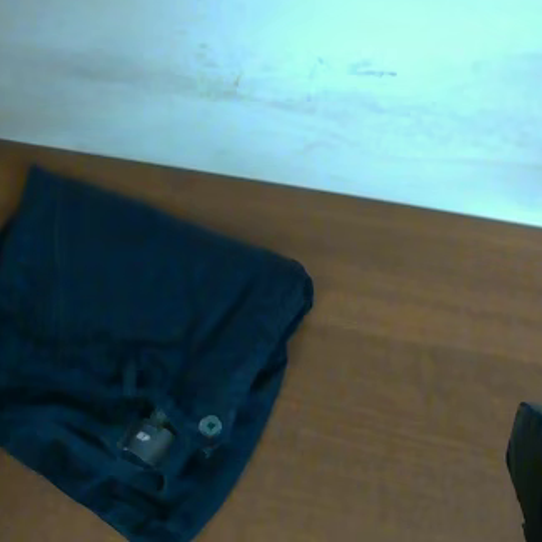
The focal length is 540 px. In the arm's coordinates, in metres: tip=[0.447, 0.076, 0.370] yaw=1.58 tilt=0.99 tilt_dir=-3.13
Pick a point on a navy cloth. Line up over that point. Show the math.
Navy cloth: at (122, 319)
Spot straight below the gripper: (247, 533)
Offset right in the picture ≈ -0.110 m
Offset up in the picture ≈ 0.162 m
Picture right, in the arm's axes = (cos(yaw), sin(yaw)) = (cos(1.58), sin(1.58)) = (-0.009, 1.000)
Picture up, in the arm's axes = (-sin(yaw), cos(yaw)) = (-1.000, -0.009)
Move = offset right × picture right + offset up × picture up = -0.110 × (-0.009, 1.000) + 0.162 × (-1.000, -0.009) = (-0.161, -0.111) m
Goal = tip + move = (0.447, 0.076) + (-0.161, -0.111) = (0.286, -0.035) m
Length of the move = √((-0.161)² + (-0.111)²) = 0.196 m
Lined up to begin with (within 0.02 m)? 0.196 ≥ 0.02, so no
